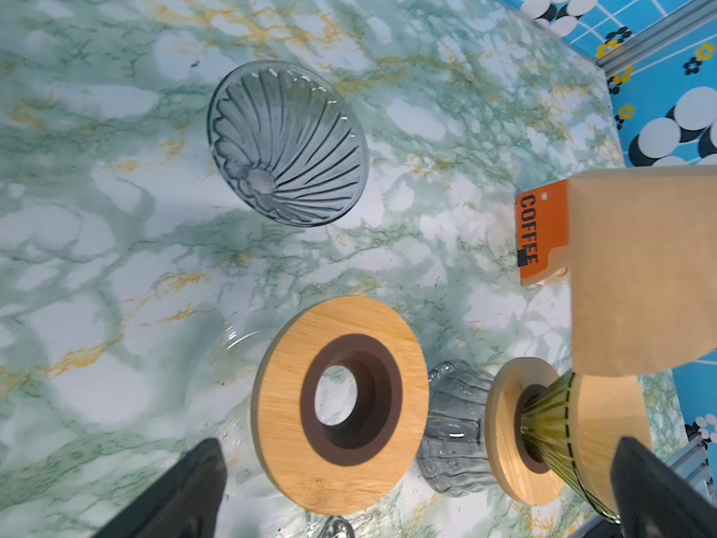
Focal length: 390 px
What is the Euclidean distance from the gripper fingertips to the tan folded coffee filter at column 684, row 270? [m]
0.149
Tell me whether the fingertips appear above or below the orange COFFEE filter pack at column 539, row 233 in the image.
below
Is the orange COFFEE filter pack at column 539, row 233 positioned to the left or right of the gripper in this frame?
right
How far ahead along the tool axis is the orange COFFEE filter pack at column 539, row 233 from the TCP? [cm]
38.2
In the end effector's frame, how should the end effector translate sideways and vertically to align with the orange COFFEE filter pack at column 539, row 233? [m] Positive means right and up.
[0.161, -0.140]
